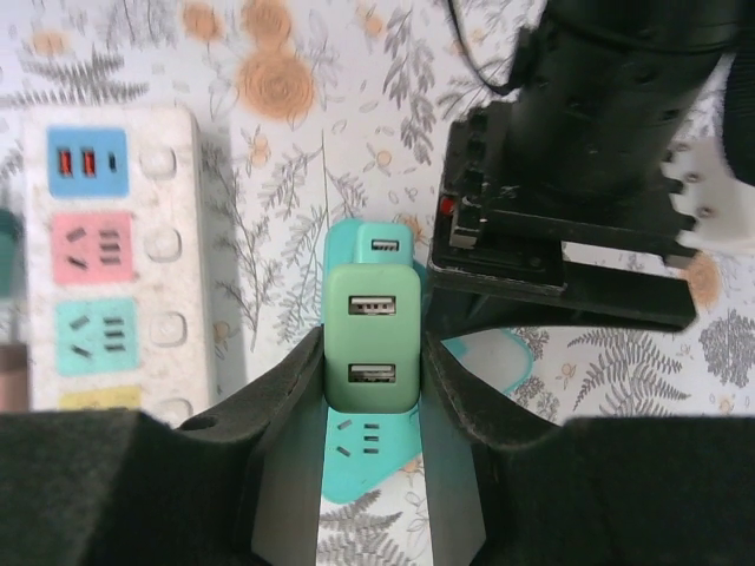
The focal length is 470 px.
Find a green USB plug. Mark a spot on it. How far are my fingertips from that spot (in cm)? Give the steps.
Where the fingertips would meet: pixel (374, 340), depth: about 14.9 cm
Green USB plug: pixel (373, 309), depth: about 12.2 cm
Ahead = object depth - fingertip depth = 12.2 - 14.9 = -2.7 cm
Right of the fingertips: about 0.0 cm
Down from the fingertips: about -1.2 cm
Distance = sqrt(ahead^2 + right^2 + down^2) = sqrt((-2.7)^2 + 0.0^2 + (-1.2)^2) = 3.0 cm
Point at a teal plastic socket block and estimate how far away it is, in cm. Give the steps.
Location: (98, 336)
Edges: (94, 299), (98, 373)
Apparent span = sqrt((98 - 94)^2 + (373 - 299)^2) = 74 px
Real span: about 3.5 cm
Depth = focal length * real span / apparent span = 470 * 3.5 / 74 = 22.2 cm
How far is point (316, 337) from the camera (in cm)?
13.2
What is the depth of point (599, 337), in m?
0.328
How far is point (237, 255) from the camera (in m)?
0.267
